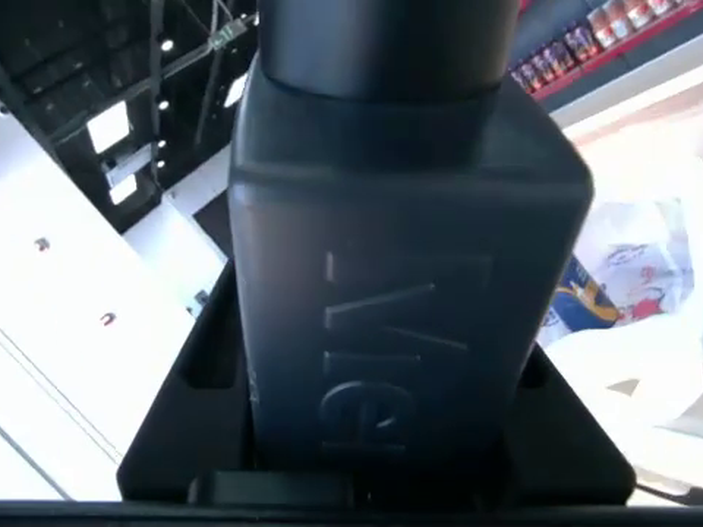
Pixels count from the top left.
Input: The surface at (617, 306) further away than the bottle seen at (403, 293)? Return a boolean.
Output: true
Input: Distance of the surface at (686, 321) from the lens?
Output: around 42.0 centimetres
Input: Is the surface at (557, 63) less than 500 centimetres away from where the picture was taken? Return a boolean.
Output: true
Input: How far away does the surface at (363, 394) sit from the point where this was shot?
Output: around 6.5 centimetres
